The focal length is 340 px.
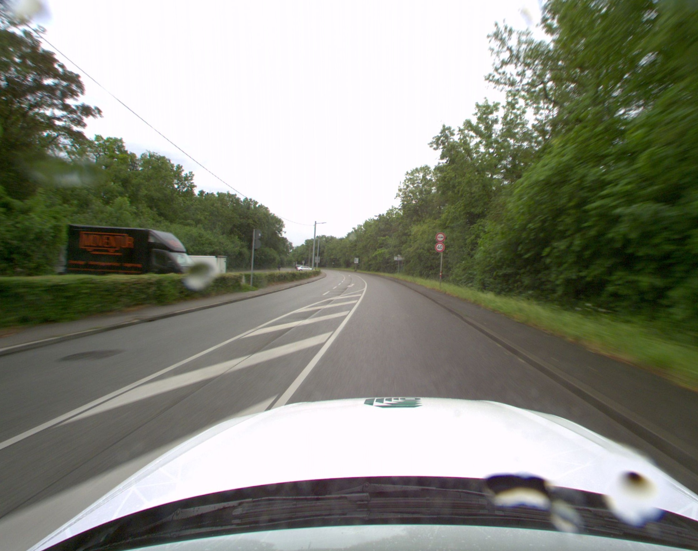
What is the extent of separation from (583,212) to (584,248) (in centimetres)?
116

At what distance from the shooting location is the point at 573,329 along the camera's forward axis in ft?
20.6

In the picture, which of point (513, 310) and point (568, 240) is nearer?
point (568, 240)

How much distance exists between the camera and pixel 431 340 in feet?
23.3

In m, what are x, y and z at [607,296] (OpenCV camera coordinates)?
(7.16, 0.58, 8.73)

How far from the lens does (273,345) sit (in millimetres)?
7150

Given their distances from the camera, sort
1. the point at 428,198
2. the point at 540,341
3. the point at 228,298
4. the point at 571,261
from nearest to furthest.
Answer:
the point at 540,341
the point at 571,261
the point at 228,298
the point at 428,198

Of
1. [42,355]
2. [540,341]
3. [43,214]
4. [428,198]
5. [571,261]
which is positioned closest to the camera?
[540,341]

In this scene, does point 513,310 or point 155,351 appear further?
point 513,310

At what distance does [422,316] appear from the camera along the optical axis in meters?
10.7

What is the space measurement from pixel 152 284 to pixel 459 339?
10.9 m

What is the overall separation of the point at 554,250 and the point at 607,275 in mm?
1736

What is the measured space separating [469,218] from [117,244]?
25486 mm

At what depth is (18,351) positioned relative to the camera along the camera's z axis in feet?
22.9

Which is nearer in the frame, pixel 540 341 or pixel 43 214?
pixel 540 341

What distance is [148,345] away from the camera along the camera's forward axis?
7445 millimetres

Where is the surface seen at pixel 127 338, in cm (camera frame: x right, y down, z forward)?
(-481, 135, 828)

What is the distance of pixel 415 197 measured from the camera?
151 ft

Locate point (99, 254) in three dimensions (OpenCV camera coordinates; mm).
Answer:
(-11548, -1018, 17652)

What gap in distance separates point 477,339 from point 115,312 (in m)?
10.3

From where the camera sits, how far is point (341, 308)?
1319 centimetres

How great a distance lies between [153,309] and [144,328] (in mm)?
3069

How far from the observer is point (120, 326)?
9401mm
